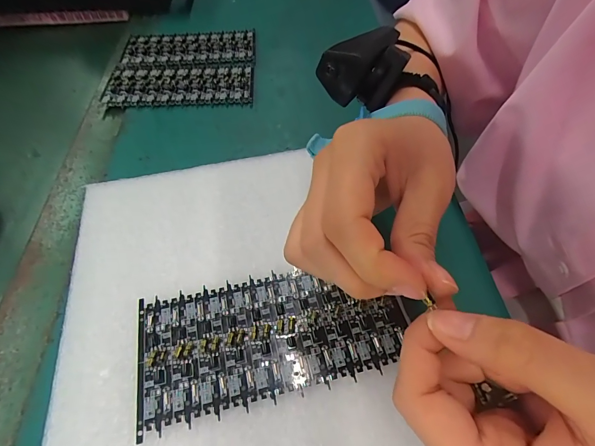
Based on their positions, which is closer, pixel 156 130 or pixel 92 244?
pixel 92 244

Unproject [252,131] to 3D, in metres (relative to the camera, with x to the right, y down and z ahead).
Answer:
(-0.046, -0.093, 0.346)

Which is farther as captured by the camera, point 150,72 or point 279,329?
point 150,72

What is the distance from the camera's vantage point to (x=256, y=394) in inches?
7.66

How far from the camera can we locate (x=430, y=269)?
12.9cm

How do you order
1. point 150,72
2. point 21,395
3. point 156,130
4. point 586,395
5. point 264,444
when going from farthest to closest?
1. point 150,72
2. point 156,130
3. point 21,395
4. point 264,444
5. point 586,395

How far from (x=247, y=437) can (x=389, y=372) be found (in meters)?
0.087

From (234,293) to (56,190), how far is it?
203mm

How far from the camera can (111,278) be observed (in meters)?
0.240

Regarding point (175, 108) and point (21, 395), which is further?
point (175, 108)

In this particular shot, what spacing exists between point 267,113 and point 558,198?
0.265 meters

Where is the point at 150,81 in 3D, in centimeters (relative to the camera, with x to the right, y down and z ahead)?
(-16.5, -15.9, 38.5)

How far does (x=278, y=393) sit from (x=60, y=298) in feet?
0.568

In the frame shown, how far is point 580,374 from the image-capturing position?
0.098m

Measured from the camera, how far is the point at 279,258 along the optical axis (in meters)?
0.247

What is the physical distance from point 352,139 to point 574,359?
0.337 ft

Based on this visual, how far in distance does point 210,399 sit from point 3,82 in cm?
64.1

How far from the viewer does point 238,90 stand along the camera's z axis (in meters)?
0.377

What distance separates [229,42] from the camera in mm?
432

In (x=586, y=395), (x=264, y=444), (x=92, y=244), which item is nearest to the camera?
(x=586, y=395)

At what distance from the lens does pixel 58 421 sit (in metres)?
0.189

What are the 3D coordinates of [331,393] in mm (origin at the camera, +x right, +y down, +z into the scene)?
(20, 97, 195)

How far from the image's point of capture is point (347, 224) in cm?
12.5
